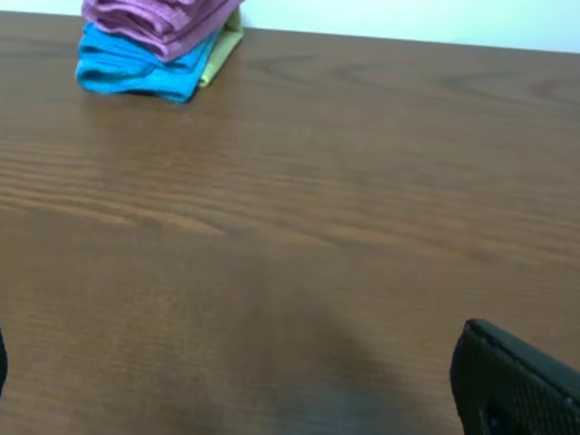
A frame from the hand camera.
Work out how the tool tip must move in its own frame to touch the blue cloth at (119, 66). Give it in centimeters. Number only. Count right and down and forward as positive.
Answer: (-9.7, 4.0, 37.6)
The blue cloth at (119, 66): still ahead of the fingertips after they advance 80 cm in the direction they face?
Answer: no
